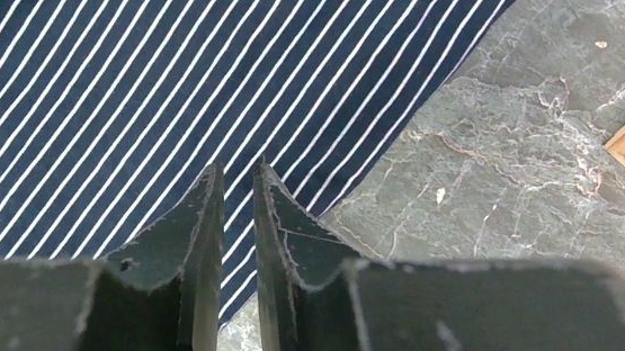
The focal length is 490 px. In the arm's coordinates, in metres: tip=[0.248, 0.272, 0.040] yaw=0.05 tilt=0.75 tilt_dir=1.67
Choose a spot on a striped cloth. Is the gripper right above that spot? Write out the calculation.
Striped cloth: pixel (127, 15)
Where the gripper would land: (242, 153)
Error right in the picture ≈ -0.041 m
Error up in the picture ≈ 0.049 m
Picture right, in the arm's axes = (cos(yaw), sin(yaw)) = (cos(0.05), sin(0.05)) = (0.999, 0.050)
Picture up, in the arm's axes = (-sin(yaw), cos(yaw)) = (-0.050, 0.999)
Move = error right × picture right + error up × picture up = -0.041 × (0.999, 0.050) + 0.049 × (-0.050, 0.999) = (-0.043, 0.047) m
New position = tip + move = (0.248, 0.272) + (-0.043, 0.047) = (0.205, 0.319) m
Distance to move = √((-0.043)² + 0.047²) = 0.064 m
Lined up (within 0.02 m)? 0.064 ≥ 0.02, so no
